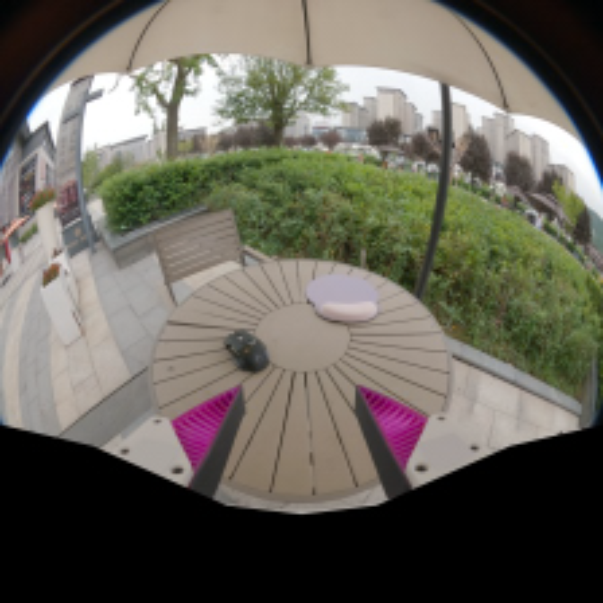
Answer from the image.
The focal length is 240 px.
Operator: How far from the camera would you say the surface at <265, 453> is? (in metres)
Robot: Approximately 0.35 metres
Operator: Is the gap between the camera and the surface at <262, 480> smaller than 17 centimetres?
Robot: No
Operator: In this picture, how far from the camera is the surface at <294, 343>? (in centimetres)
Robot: Approximately 58 centimetres
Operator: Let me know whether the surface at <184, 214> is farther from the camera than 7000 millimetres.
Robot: No
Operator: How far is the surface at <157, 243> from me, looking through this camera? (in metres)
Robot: Approximately 1.03 metres
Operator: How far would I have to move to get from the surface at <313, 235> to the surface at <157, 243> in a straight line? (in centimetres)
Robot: Approximately 151 centimetres
